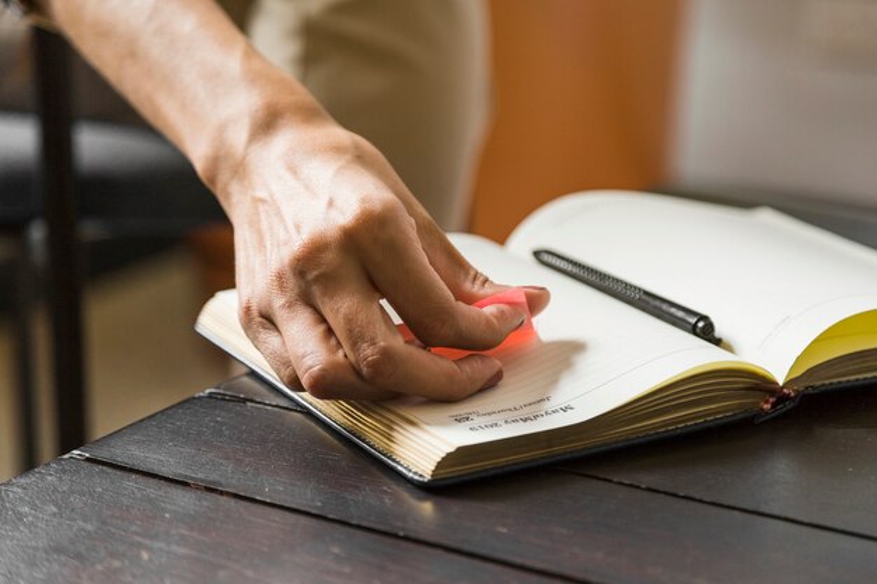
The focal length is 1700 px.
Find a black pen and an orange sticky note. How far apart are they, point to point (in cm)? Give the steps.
Black pen: pixel (632, 296), depth ≈ 94.3 cm
Orange sticky note: pixel (510, 339), depth ≈ 88.7 cm
Offset in the image plane ≈ 7.4 cm
Depth offset = 94.3 - 88.7 = 5.6 cm
Straight-line distance = sqrt(offset in the image plane^2 + depth offset^2) = sqrt(7.4^2 + 5.6^2) = 9.3 cm
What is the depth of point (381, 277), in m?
0.833
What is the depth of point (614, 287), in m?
0.955
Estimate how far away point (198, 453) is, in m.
0.809
